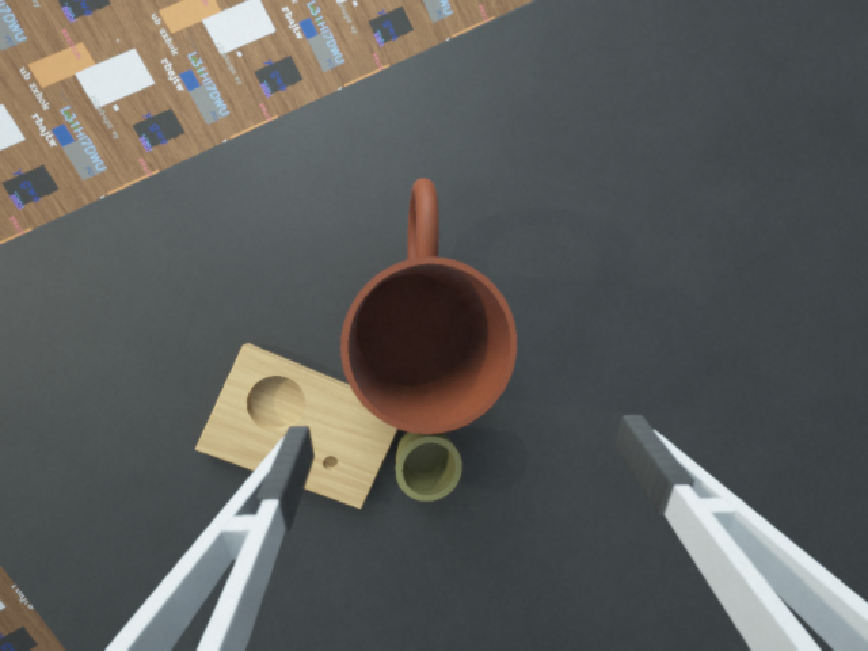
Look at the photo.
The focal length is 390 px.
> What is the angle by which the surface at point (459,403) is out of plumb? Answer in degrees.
0
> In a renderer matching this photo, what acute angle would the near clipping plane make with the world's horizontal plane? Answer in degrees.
10
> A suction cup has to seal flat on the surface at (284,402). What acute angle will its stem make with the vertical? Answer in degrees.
0
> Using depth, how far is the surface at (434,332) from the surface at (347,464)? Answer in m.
0.09
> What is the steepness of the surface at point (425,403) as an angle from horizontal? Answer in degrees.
90
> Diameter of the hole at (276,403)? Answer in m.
0.03
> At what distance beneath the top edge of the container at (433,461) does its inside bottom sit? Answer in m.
0.02
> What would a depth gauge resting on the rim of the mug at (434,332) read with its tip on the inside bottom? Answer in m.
0.07
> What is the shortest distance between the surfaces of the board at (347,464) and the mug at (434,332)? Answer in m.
0.01
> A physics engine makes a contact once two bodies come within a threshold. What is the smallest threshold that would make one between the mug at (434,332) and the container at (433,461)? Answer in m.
0.02
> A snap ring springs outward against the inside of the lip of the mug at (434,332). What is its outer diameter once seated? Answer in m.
0.07
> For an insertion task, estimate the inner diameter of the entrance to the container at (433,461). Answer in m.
0.03
